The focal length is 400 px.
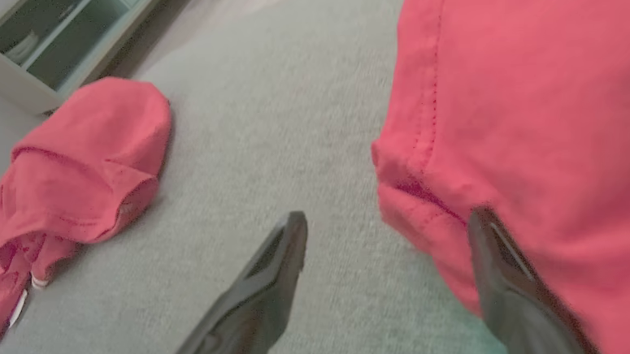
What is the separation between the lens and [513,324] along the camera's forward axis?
0.07 metres

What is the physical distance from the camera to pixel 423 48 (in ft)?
0.38

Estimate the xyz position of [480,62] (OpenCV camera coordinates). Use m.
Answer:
(0.041, -0.028, 0.094)

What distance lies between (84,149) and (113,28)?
198.5 centimetres

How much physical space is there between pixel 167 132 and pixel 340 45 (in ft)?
0.48

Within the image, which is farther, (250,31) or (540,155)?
(250,31)

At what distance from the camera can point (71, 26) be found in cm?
196.6

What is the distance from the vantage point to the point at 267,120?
0.25 metres

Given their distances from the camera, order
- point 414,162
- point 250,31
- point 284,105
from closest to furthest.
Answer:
point 414,162, point 284,105, point 250,31

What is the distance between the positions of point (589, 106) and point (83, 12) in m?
2.33

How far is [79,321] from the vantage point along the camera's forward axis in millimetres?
260

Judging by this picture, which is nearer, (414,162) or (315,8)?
(414,162)

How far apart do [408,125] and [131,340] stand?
0.18 meters

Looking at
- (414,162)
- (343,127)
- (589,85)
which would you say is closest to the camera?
(589,85)

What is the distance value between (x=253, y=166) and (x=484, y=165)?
0.511 ft

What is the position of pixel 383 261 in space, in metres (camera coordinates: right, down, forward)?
(0.024, 0.030, 0.141)

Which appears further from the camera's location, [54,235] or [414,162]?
[54,235]

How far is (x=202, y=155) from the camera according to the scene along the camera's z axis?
27.2 centimetres

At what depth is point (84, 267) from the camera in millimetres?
292

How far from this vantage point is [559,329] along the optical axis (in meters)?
0.06

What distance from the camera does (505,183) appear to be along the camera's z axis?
3.34 inches

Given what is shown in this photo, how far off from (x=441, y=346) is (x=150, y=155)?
23.7 cm

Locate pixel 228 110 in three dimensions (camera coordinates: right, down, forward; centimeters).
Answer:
(-5.8, -4.6, 29.1)
